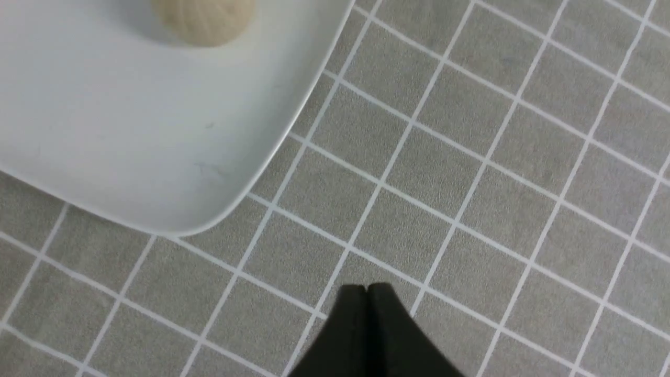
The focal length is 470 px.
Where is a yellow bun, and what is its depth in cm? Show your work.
Position in the image: (208, 21)
Endpoints: (164, 23), (248, 23)
Size in pixels = 248 - 164 = 84 px
Actual size: about 4.1 cm
Depth = focal length * actual size / size in pixels = 470 * 4.1 / 84 = 22.9 cm
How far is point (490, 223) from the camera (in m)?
0.279
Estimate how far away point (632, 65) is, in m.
0.293
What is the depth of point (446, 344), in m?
0.272
